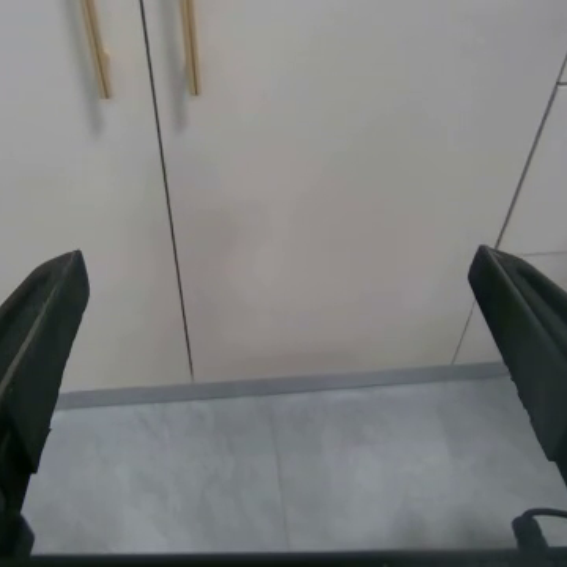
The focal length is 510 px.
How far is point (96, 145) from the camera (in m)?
0.526
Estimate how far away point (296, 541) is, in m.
0.756
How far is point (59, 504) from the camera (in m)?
0.804
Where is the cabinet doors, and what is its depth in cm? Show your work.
Location: (340, 174)
Opposite edges: (172, 190), (515, 190)
Size in pixels = 515 − 172 = 343 px
Real size ≈ 41.2 cm
Depth = focal length × real size / size in pixels = 510 × 41.2 / 343 = 61.3 cm
